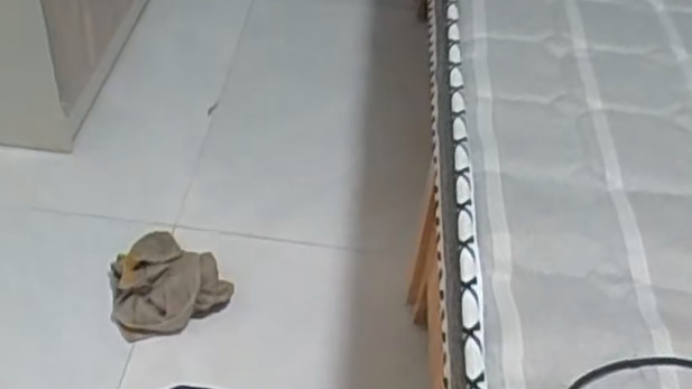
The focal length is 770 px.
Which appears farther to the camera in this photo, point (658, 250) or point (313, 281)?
point (313, 281)

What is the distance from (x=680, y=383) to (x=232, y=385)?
58.8cm

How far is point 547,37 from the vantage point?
3.068 ft

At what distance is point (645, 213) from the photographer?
72.6cm

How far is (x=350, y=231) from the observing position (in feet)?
4.09

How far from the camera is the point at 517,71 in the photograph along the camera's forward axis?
86.7 cm

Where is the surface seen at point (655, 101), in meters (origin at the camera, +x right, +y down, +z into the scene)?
(0.332, -0.101, 0.863)

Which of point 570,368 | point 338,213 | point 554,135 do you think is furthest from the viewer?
point 338,213

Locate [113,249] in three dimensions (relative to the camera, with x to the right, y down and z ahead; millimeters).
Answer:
(-340, 81, 1097)

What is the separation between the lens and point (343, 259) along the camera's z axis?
1.14 m

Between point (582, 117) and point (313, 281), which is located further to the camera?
point (313, 281)

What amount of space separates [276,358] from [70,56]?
654 millimetres

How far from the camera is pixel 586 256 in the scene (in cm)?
67.9

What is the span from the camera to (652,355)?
61.4 centimetres

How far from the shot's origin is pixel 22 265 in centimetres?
107.4

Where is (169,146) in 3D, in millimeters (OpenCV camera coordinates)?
(-332, -91, 1420)

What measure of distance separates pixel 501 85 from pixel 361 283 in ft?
1.29

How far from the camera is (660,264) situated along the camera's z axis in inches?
27.14

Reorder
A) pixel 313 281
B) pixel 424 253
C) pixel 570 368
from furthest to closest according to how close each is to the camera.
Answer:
pixel 313 281 → pixel 424 253 → pixel 570 368

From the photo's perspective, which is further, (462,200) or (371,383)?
(371,383)

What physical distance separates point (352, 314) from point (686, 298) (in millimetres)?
495

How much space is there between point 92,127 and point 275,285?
48.2 centimetres

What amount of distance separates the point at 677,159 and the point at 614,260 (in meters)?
0.17
